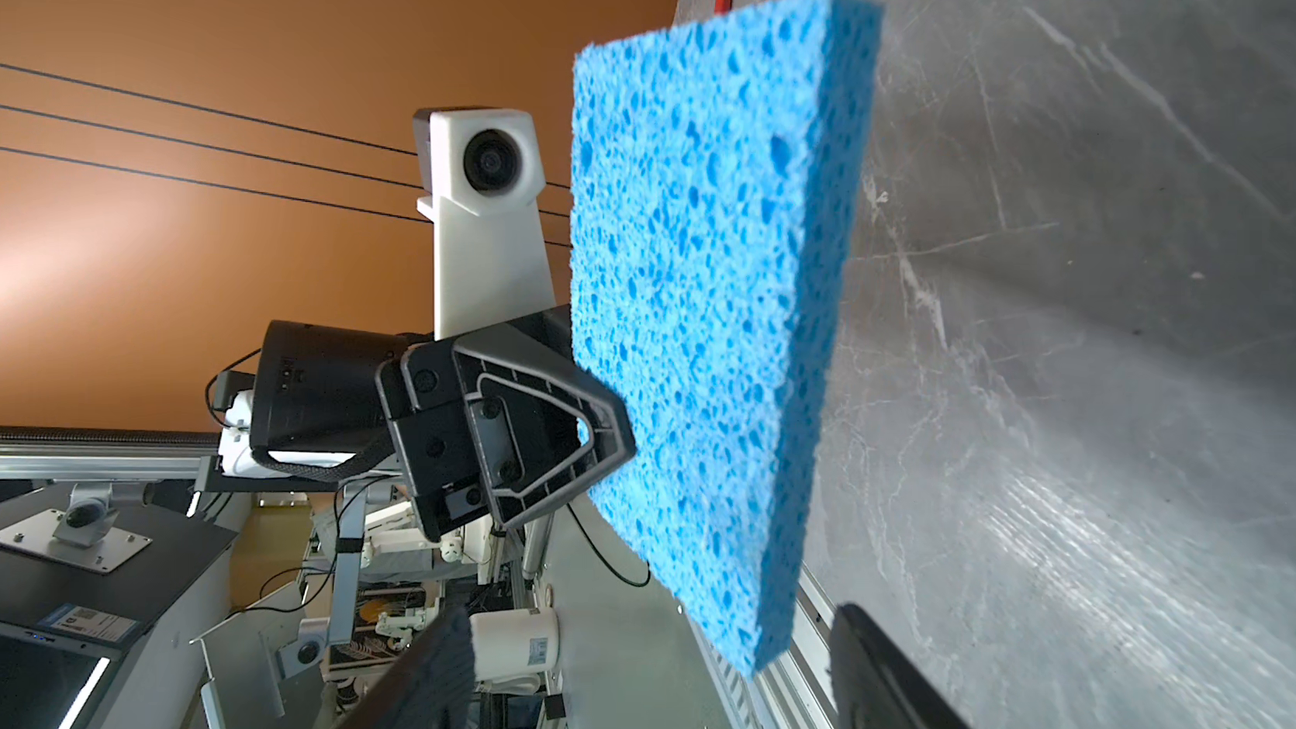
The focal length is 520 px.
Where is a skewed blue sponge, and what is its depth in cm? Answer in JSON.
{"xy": [720, 113], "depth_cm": 9.6}
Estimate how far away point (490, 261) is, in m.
0.198
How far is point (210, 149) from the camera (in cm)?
56.3
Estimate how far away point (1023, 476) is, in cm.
20.5
